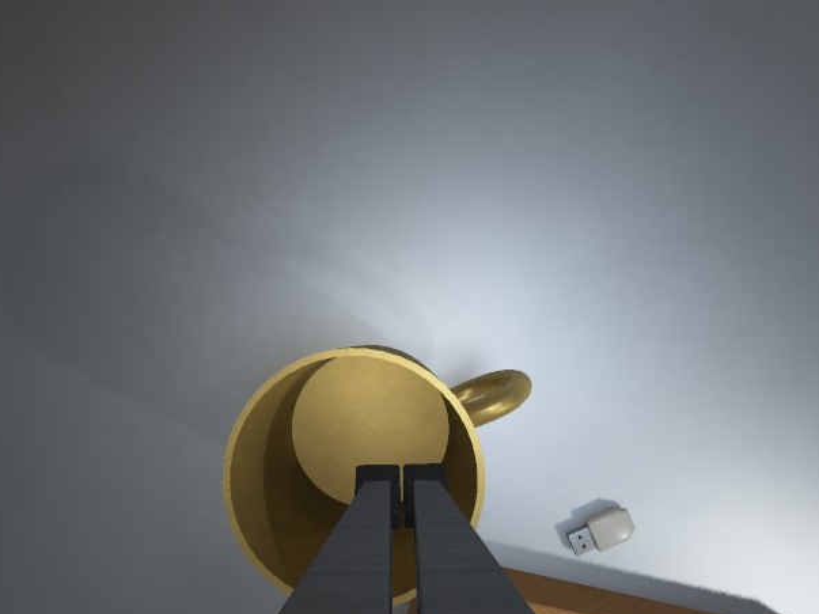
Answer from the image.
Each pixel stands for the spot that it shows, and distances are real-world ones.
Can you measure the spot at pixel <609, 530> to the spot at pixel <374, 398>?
approx. 14 centimetres
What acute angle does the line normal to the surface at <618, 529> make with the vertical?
approx. 2 deg
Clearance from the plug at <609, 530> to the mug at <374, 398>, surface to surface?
approx. 7 centimetres
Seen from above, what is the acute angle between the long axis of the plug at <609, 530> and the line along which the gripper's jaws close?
approx. 23 deg
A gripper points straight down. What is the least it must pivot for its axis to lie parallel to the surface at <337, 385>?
approx. 90 deg
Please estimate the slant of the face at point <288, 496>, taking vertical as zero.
approx. 0 deg
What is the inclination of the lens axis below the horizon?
approx. 87 deg
